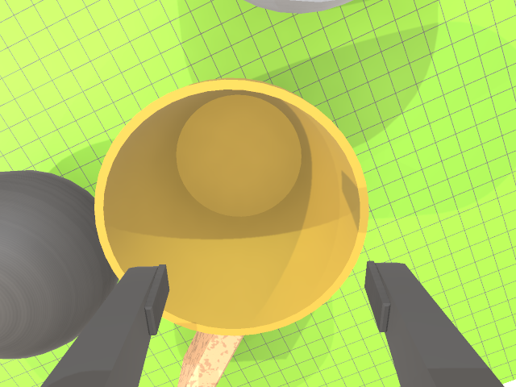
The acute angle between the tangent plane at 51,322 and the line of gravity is 53 degrees.
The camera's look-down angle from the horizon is 72 degrees.
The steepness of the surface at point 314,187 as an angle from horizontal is 80 degrees.
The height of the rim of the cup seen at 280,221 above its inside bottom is 6.8 centimetres.
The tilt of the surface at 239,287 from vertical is 6 degrees.
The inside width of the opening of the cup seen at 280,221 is 6.8 centimetres.
